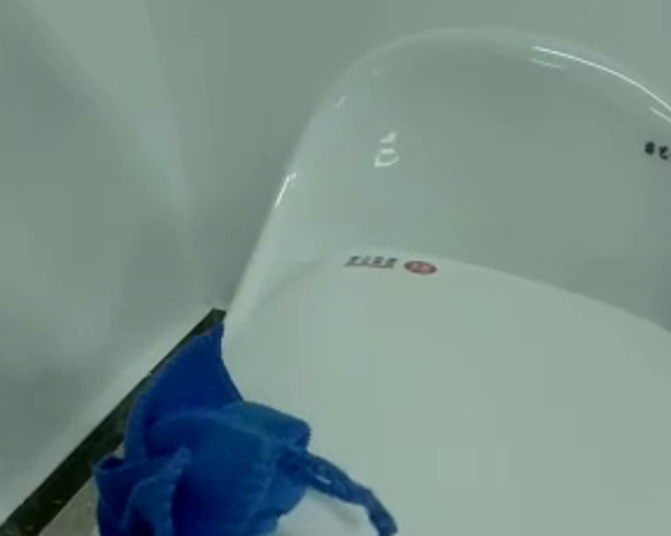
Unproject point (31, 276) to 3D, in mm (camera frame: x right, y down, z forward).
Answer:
(-431, -14, 392)

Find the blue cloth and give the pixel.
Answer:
(189,478)

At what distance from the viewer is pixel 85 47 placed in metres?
0.443

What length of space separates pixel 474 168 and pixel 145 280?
605mm

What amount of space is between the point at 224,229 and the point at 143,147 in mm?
250

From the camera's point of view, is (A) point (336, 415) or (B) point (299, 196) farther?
(B) point (299, 196)

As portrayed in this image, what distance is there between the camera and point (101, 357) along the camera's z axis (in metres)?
0.549

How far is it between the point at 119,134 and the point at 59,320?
0.346 meters

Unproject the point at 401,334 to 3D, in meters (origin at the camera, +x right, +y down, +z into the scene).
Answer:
(0.040, 0.038, 0.218)

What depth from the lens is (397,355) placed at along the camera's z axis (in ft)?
0.675

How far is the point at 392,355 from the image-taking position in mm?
206

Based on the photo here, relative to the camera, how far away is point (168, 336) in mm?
751

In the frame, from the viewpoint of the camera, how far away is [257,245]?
28.3 centimetres

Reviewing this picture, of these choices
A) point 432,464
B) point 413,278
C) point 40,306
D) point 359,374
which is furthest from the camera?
point 40,306

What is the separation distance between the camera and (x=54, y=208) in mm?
427

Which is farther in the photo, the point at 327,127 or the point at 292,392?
the point at 327,127

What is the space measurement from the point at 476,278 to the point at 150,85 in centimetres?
63.8

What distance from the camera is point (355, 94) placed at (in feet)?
0.997
